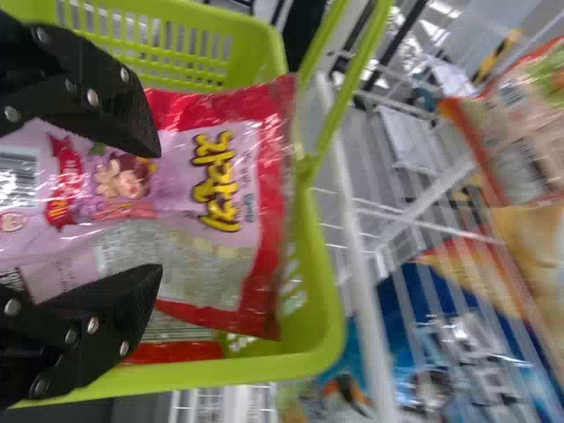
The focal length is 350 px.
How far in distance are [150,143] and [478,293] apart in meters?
0.266

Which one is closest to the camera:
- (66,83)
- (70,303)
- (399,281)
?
(66,83)

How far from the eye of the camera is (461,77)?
205.1 cm

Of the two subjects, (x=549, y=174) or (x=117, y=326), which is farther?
(x=549, y=174)

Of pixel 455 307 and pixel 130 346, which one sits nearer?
pixel 130 346

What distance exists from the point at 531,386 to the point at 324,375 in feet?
0.617

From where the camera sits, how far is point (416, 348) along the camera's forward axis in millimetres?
289

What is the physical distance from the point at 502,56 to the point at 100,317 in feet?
7.806

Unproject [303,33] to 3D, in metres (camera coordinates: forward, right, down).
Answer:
(1.778, 0.091, -0.911)

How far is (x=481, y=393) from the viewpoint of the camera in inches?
10.30

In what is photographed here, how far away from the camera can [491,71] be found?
1.995m

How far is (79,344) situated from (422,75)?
249.9cm

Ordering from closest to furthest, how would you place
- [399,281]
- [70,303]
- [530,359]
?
[70,303]
[530,359]
[399,281]

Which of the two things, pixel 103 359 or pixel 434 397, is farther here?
pixel 434 397

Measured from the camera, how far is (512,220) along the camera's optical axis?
28.1 cm

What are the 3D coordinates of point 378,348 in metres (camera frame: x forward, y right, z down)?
(0.182, 0.049, 0.073)

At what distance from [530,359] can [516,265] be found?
0.069m

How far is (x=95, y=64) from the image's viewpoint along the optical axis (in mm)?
116

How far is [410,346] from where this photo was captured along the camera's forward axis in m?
0.292

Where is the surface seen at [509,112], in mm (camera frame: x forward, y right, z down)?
(315, 205, -89)

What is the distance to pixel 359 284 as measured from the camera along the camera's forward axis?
205 mm

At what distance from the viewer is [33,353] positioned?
0.112 metres

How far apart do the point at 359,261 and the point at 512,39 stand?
2.257 metres
